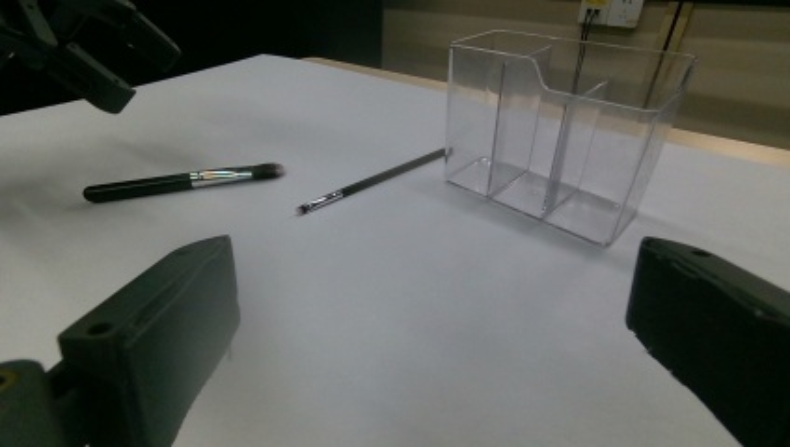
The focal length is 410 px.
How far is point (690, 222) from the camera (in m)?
0.262
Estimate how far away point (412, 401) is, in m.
0.168
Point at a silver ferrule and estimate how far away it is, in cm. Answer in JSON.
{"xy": [213, 177], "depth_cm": 31.5}
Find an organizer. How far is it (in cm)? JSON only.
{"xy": [563, 105], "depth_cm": 21.9}
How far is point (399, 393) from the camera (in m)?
0.171
